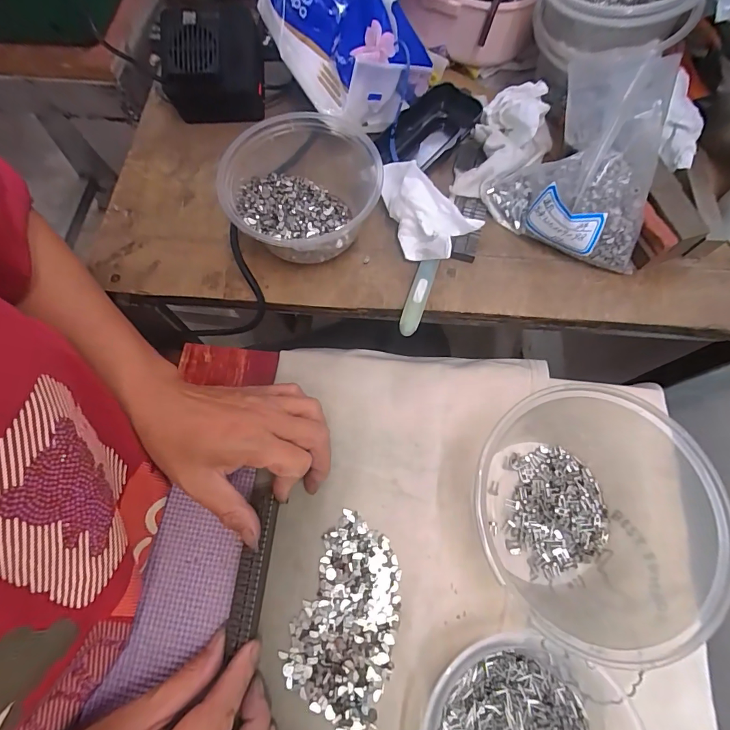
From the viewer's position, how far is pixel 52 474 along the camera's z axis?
0.18 metres

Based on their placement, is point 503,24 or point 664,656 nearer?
point 664,656

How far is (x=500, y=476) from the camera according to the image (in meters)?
0.30

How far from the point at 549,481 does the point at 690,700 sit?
15.2 cm

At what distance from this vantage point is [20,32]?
442 mm

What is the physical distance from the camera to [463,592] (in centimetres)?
27.8

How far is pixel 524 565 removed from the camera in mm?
281

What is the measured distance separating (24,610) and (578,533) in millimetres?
321

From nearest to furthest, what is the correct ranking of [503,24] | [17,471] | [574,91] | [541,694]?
[17,471], [541,694], [574,91], [503,24]

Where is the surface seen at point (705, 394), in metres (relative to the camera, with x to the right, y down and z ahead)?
(0.347, 0.030, 0.411)

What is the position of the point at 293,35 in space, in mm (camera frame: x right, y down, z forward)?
(-58, -268, 328)

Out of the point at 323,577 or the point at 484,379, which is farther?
the point at 484,379

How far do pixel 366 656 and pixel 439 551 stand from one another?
0.08 metres

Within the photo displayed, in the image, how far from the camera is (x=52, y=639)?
0.632 feet

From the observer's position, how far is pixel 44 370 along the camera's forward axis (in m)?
0.19

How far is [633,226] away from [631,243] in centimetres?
1.2

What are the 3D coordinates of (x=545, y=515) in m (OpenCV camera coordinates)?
(0.130, 0.108, 0.290)

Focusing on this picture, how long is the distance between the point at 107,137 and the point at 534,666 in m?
0.72

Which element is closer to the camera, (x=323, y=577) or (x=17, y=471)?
(x=17, y=471)

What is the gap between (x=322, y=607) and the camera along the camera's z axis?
0.874 feet

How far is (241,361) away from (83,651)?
20.5 centimetres

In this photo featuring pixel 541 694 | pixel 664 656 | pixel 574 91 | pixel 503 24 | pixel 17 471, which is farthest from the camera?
pixel 503 24

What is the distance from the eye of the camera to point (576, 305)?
0.31 metres
